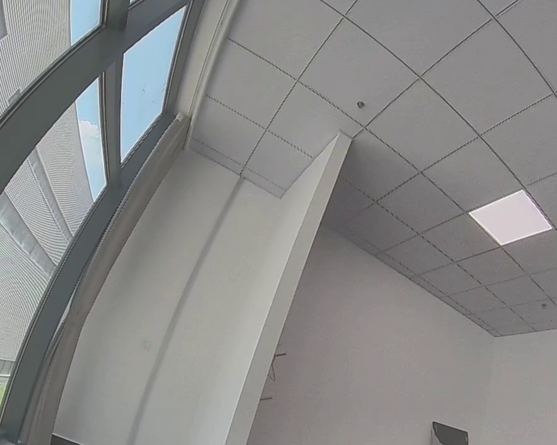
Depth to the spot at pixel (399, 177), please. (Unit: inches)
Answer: The depth is 107 in.
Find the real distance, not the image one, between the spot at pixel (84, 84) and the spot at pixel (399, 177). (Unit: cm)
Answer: My estimate is 231 cm.
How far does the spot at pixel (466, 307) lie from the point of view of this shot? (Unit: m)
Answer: 3.89 m from the camera.
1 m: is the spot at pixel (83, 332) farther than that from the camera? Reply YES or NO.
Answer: YES.
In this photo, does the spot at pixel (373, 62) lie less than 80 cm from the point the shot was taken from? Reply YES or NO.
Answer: NO.
